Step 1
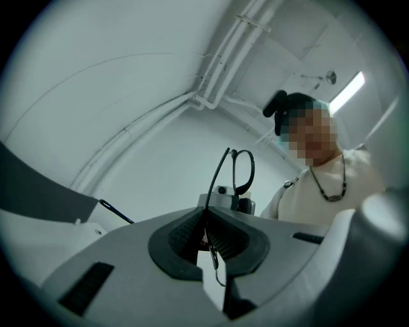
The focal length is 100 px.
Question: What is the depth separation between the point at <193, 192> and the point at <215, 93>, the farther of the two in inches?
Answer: 19 in

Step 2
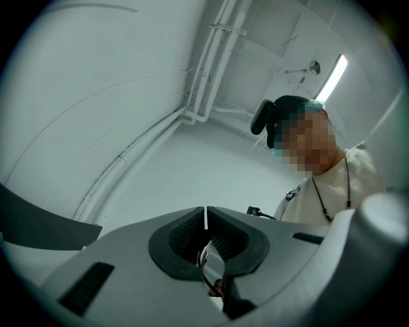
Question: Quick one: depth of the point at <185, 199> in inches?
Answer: 40 in

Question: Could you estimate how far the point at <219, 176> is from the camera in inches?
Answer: 52 in

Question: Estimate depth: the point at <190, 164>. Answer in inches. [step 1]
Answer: 46 in

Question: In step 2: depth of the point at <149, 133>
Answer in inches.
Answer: 38 in

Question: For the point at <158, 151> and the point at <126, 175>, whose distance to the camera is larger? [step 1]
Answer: the point at <158, 151>

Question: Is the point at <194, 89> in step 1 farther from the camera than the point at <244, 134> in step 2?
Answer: no

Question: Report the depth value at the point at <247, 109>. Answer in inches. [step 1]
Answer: 72 in

